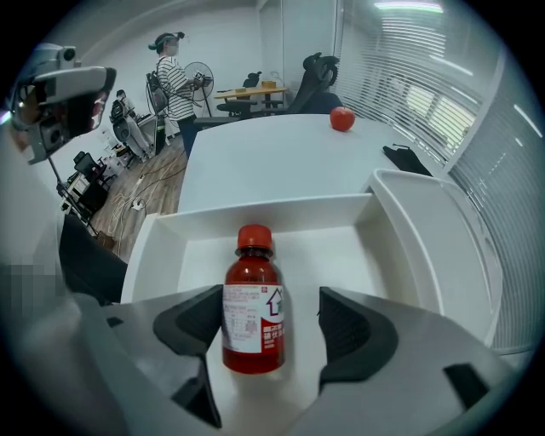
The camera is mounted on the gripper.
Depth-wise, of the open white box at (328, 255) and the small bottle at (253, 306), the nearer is the small bottle.
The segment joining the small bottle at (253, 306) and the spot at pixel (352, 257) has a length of 10 centimeters.
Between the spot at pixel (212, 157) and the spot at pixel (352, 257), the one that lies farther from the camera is the spot at pixel (212, 157).
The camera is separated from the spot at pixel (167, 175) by 139 centimeters.
